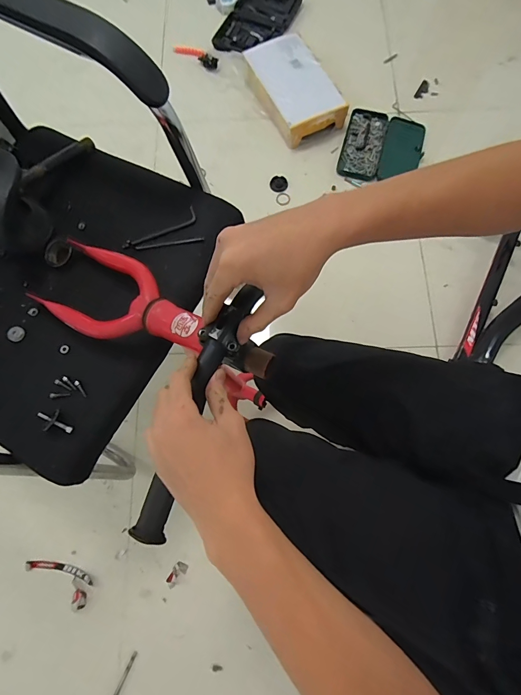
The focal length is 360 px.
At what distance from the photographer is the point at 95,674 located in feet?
2.56

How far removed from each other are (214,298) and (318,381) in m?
0.23

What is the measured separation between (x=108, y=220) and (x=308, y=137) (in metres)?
0.82

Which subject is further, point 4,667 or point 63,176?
point 4,667

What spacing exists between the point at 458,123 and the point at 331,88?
0.45 metres

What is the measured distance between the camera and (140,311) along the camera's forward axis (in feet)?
1.49

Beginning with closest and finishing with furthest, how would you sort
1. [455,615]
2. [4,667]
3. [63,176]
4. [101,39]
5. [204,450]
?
[204,450]
[455,615]
[101,39]
[63,176]
[4,667]

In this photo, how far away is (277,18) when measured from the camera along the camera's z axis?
125.4 centimetres

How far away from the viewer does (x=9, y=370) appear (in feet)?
1.65

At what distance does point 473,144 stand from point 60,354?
56.70 inches

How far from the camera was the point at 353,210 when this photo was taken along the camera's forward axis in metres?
0.28

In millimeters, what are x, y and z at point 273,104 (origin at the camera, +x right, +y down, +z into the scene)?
(42, -756, 1125)

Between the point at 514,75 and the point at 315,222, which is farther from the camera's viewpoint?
the point at 514,75

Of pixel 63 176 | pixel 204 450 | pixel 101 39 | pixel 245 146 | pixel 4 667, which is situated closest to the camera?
pixel 204 450

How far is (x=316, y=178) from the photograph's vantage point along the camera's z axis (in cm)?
111.9

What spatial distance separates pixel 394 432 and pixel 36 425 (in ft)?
1.50

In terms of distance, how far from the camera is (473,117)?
119.9 cm

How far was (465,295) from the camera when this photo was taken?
3.329 ft

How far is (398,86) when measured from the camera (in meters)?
1.23

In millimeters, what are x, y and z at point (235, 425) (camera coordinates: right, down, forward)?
(-21, 66, 308)

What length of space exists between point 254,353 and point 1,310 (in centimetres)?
40.5

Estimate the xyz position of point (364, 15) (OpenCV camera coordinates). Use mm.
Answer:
(358, -1147, 1249)

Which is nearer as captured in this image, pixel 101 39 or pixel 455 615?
pixel 455 615
